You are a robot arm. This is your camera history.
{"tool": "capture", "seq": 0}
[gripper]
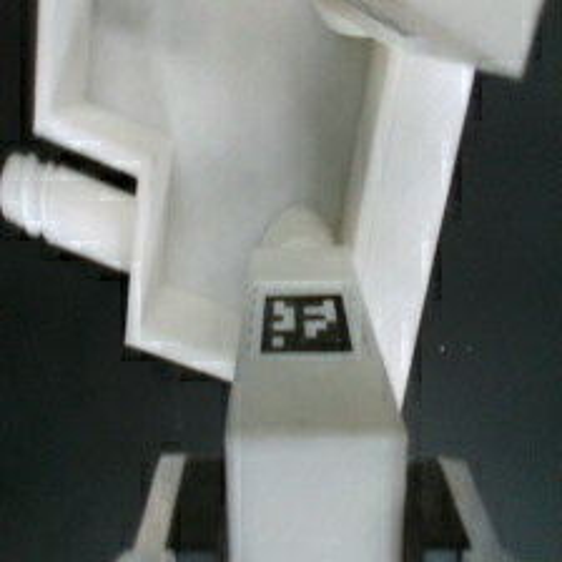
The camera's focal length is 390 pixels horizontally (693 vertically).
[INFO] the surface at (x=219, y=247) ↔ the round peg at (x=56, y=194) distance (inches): 2.2
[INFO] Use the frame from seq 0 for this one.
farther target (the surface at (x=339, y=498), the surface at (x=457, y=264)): surface at (x=457, y=264)
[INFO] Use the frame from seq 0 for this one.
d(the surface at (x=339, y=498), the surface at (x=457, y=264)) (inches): 4.4
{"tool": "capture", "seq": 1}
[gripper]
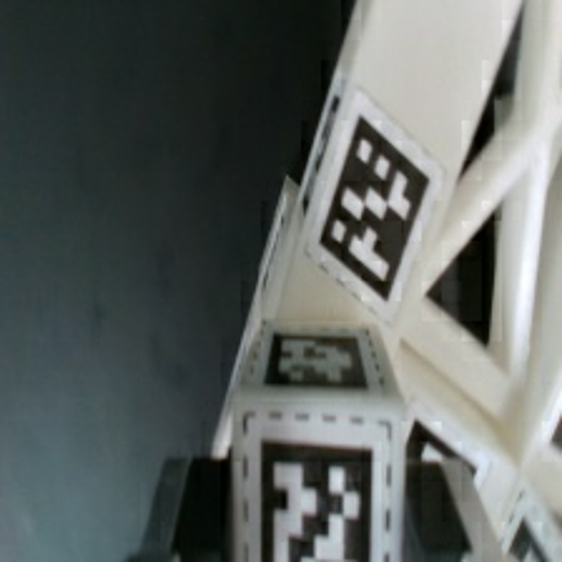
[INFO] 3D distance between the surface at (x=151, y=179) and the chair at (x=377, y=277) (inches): 5.3
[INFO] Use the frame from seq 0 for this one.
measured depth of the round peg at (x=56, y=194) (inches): 5.2
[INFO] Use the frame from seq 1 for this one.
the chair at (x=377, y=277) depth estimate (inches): 4.1
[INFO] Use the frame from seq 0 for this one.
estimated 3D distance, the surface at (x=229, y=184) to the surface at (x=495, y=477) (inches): 5.3
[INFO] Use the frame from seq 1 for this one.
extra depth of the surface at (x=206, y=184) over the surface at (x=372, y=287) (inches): 3.7
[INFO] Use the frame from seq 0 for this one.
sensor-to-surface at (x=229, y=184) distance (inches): 5.8
